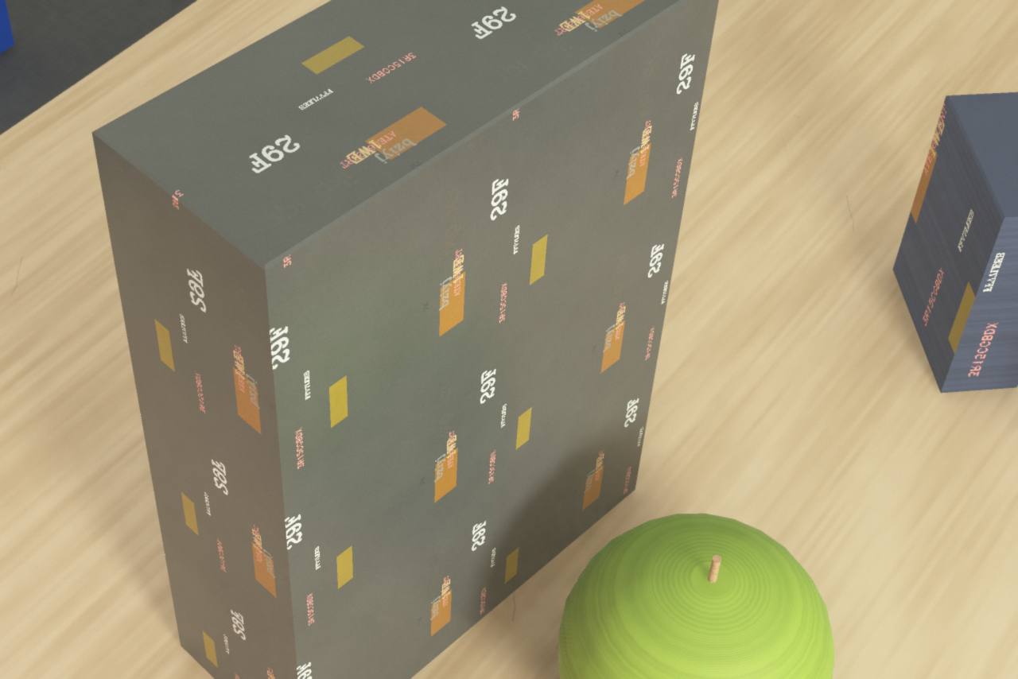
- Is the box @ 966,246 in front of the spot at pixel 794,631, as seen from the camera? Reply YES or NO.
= NO
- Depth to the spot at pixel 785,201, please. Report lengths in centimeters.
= 71.0
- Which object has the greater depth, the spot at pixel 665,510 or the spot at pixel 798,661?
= spot at pixel 665,510
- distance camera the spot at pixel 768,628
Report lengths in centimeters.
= 48.6
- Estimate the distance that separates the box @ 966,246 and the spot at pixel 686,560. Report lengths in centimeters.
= 18.5
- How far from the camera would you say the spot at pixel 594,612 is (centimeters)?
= 49.8
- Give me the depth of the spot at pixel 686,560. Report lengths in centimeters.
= 49.6
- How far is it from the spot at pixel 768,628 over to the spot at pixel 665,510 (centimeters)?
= 11.9
